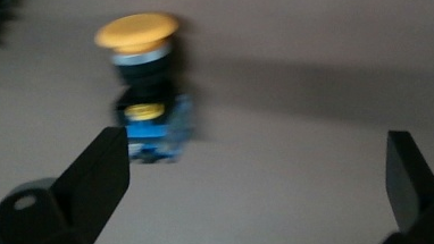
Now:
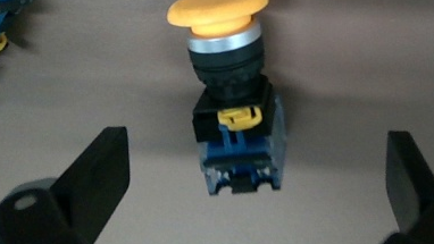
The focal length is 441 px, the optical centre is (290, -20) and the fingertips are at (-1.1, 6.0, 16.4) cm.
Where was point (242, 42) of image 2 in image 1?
[151, 58]
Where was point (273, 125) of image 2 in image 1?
[170, 117]
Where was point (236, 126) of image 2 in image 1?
[140, 117]
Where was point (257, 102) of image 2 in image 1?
[164, 100]
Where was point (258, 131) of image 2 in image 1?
[158, 121]
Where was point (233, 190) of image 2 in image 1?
[143, 161]
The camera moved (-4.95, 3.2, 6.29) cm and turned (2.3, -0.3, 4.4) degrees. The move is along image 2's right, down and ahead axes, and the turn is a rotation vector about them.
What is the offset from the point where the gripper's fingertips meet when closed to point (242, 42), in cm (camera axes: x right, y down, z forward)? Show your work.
Same point in image 1: (151, 58)
Lens distortion: small
Corrected for the turn = (151, 58) rotated by (-2.3, 0.3, -4.4) degrees = (159, 87)
Disparity in x = 159 - 242 = -83 px
Pixels from centre = 159 - 290 = -131 px
Depth = (focal length * move right - pixels from centre * move ahead) / disparity = (441 * (-4.95) - (-131) * 6.29) / (-83) = (-2182.95 - (-823.99)) / (-83) = -1358.96 / (-83) = 16.4 cm
Right of the camera = (x - centre x) * depth / focal length = (242 - 290) * 16.4 / 441 = -1.8 cm
Down from the camera = (y - centre y) * depth / focal length = (42 - (-20)) * 16.4 / 441 = 2.3 cm
From the fingertips = (right, down, depth) - fingertips = (-1.8, 2.3, 16.4) - (-1.1, 6.0, 16.4) = (-0.7, -3.7, 0.0) cm
Would the fingertips close on that exact spot? no
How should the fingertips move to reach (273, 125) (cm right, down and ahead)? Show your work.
Same point in image 1: (170, 117)
Lens distortion: small
Corrected for the turn = (170, 117) rotated by (-2.3, 0.3, -4.4) degrees = (183, 145)
Disparity in x = 183 - 273 = -90 px
Pixels from centre = 183 - 290 = -107 px
Depth = (focal length * move right - pixels from centre * move ahead) / disparity = (441 * (-4.95) - (-107) * 6.29) / (-90) = (-2182.95 - (-673.03)) / (-90) = -1509.92 / (-90) = 16.8 cm
Right of the camera = (x - centre x) * depth / focal length = (273 - 290) * 16.8 / 441 = -0.6 cm
Down from the camera = (y - centre y) * depth / focal length = (125 - (-20)) * 16.8 / 441 = 5.5 cm
From the fingertips = (right, down, depth) - fingertips = (-0.6, 5.5, 16.8) - (-1.1, 6.0, 16.4) = (0.5, -0.5, 0.4) cm
Would the fingertips close on that exact spot? yes
